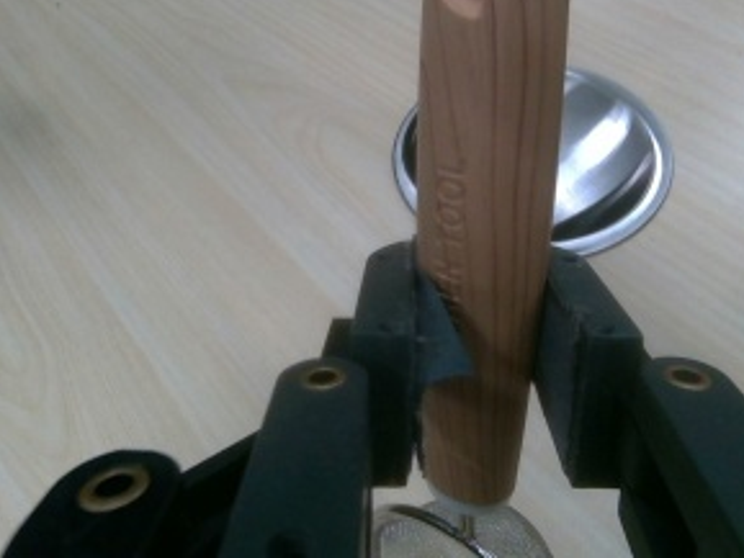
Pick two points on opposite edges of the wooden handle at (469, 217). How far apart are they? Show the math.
Physical size ≈ 2.0 cm
Endpoints: (418, 213), (549, 224)
Apparent size = √((549 − 418)² + (224 − 213)²) = 131 px
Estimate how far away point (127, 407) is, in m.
0.245
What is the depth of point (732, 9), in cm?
36.3
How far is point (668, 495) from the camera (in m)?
0.066
